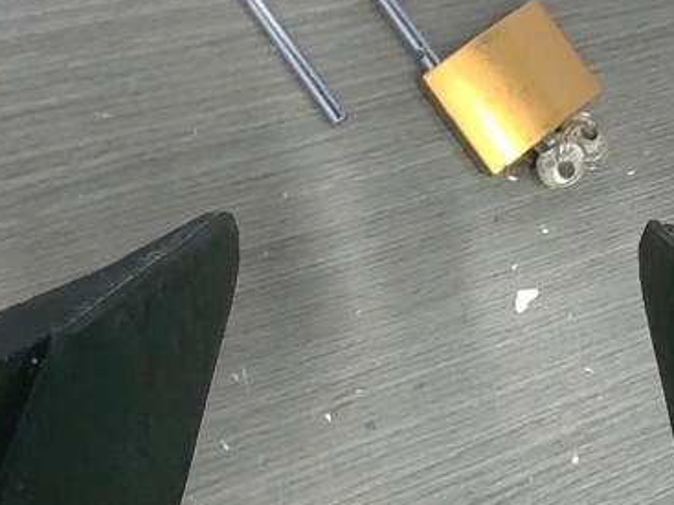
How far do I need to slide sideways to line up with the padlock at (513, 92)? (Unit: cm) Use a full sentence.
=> The left/right displacement of the padlock at (513, 92) relative to the tool tip is 3 cm right.
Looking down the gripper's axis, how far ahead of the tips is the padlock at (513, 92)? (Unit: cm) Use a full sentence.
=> The padlock at (513, 92) lies ahead of the gripper tips, along the gripper axis, by 10 cm.
